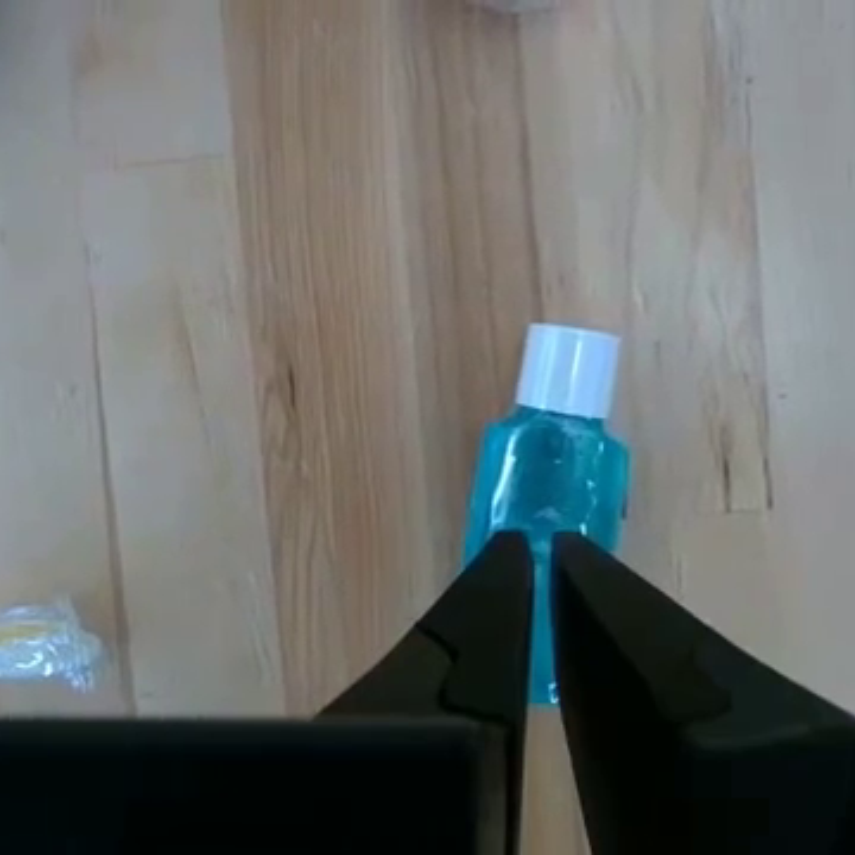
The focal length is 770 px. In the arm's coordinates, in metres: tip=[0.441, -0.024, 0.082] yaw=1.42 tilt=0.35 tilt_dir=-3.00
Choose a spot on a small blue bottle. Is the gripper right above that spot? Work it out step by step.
Small blue bottle: pixel (552, 466)
Spot straight below the gripper: (543, 502)
Gap right in the image ≈ 0.002 m
Gap up in the image ≈ 0.008 m
Image right, in the arm's axes = (cos(yaw), sin(yaw)) = (cos(1.42), sin(1.42)) = (0.150, 0.989)
Image up, in the arm's axes = (-sin(yaw), cos(yaw)) = (-0.989, 0.150)
Move = gap right * image right + gap up * image up = 0.002 * (0.150, 0.989) + 0.008 * (-0.989, 0.150) = (-0.008, 0.003) m
Goal = tip + move = (0.441, -0.024) + (-0.008, 0.003) = (0.433, -0.021) m
Length of the move = sqrt((-0.008)^2 + 0.003^2) = 0.009 m
Lined up (within 0.02 m)? 0.009 < 0.02, so yes
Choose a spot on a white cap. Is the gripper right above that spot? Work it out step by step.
White cap: pixel (568, 376)
Spot straight below the gripper: (543, 502)
Gap right in the image ≈ 0.006 m
Gap up in the image ≈ 0.029 m
Image right, in the arm's axes = (cos(yaw), sin(yaw)) = (cos(1.42), sin(1.42)) = (0.150, 0.989)
Image up, in the arm's axes = (-sin(yaw), cos(yaw)) = (-0.989, 0.150)
Move = gap right * image right + gap up * image up = 0.006 * (0.150, 0.989) + 0.029 * (-0.989, 0.150) = (-0.028, 0.010) m
Goal = tip + move = (0.441, -0.024) + (-0.028, 0.010) = (0.413, -0.014) m
Length of the move = sqrt((-0.028)^2 + 0.010^2) = 0.030 m
Lined up (within 0.02 m)? 0.030 >= 0.02, so no
